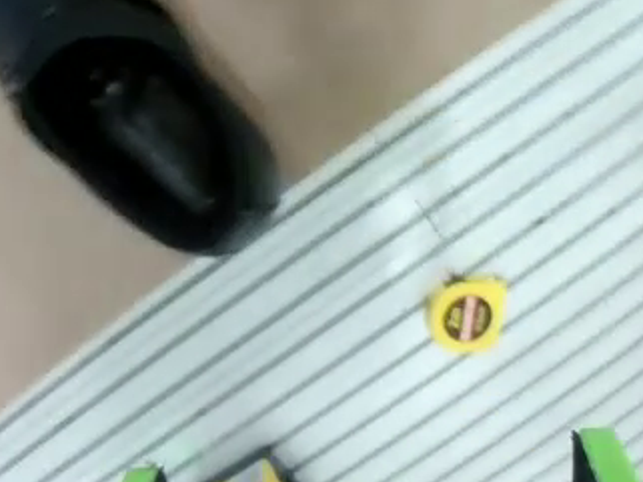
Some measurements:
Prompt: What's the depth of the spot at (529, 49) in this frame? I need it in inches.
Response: 20.2 inches

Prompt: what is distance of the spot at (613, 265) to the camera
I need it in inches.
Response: 22.4 inches

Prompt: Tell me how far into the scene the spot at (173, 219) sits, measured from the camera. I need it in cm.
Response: 30.2 centimeters

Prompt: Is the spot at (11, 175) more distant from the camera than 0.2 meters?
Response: yes

